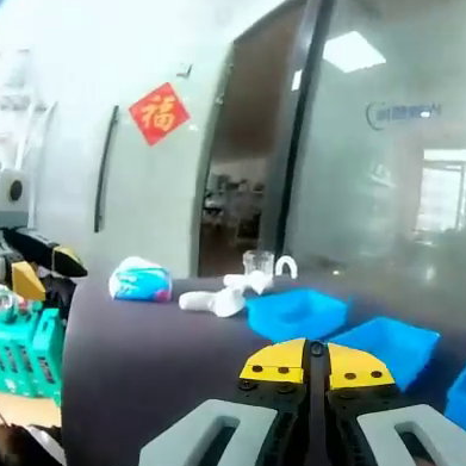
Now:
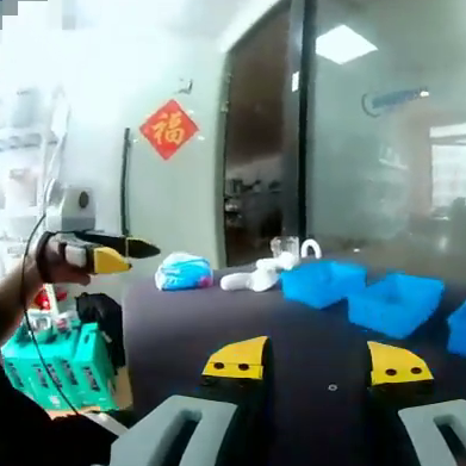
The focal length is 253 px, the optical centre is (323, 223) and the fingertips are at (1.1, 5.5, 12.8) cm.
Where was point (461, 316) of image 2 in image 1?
[461, 386]
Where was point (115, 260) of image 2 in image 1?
[28, 282]
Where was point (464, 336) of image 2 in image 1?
[462, 409]
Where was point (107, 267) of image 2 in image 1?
[23, 288]
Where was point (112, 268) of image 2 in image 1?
[28, 291]
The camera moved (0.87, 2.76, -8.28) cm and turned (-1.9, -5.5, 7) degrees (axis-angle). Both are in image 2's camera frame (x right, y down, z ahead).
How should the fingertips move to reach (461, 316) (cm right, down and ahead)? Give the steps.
In image 1: (461, 386)
Lens distortion: too large to triangulate
Depth by eye ≈ 29.9 cm
Right of the camera ≈ 19.4 cm
Down from the camera ≈ 13.0 cm
From the fingertips = (right, down, depth) − fingertips = (19.4, 13.0, 29.9) − (1.1, 5.5, 12.8) = (18.3, 7.5, 17.1) cm
If I closed now, would that point be between the fingertips? no
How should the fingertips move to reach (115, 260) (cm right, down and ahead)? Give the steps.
In image 1: (28, 282)
Lens distortion: too large to triangulate
Depth by eye ≈ 19.4 cm
Right of the camera ≈ -21.6 cm
Down from the camera ≈ 3.8 cm
From the fingertips = (right, down, depth) − fingertips = (-21.6, 3.8, 19.4) − (1.1, 5.5, 12.8) = (-22.7, -1.7, 6.6) cm
If I closed now, would that point be between the fingertips? no
